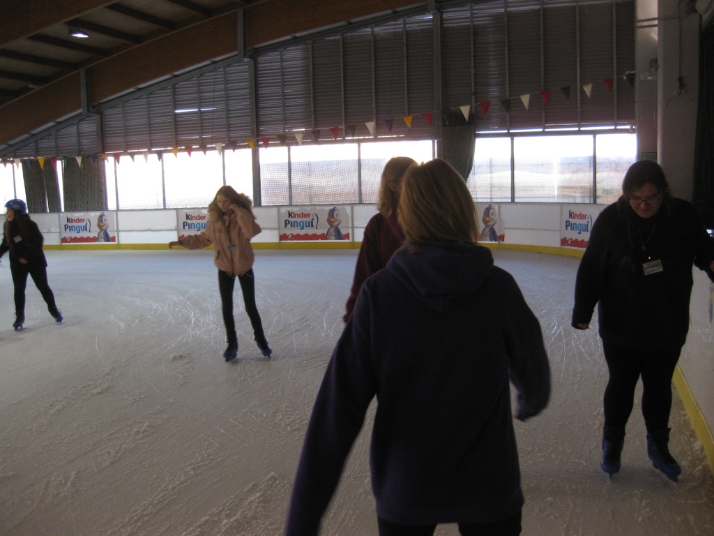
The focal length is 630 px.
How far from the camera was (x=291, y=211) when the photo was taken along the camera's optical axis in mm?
14805

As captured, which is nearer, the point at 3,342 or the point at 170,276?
the point at 3,342

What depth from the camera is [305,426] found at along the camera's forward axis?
3.35 meters

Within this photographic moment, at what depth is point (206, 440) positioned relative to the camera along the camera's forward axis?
10.4 feet

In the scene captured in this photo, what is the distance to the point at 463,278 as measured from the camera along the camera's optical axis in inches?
46.6

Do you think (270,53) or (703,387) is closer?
(703,387)

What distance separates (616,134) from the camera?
1347 cm

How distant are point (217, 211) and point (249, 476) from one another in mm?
2311

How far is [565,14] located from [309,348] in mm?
11258

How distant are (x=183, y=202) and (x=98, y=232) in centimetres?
227

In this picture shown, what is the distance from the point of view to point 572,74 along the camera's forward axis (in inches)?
524

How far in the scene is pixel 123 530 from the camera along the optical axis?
7.66ft

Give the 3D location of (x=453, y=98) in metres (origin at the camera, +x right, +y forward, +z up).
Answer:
(2.17, 14.14, 3.81)

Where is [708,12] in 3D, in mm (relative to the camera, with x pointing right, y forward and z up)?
(2620, 4688, 1903)

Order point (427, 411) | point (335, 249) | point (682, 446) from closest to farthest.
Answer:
1. point (427, 411)
2. point (682, 446)
3. point (335, 249)

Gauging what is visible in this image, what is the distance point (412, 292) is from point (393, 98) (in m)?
14.1

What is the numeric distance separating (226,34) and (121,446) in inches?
551

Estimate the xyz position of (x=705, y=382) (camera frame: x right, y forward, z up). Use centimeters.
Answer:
(166, 301, -55)

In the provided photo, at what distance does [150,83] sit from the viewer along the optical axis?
16781mm

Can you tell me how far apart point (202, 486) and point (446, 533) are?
106cm

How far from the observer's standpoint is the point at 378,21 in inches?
571

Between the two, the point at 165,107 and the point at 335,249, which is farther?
the point at 165,107

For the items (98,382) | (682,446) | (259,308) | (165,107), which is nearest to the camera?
(682,446)
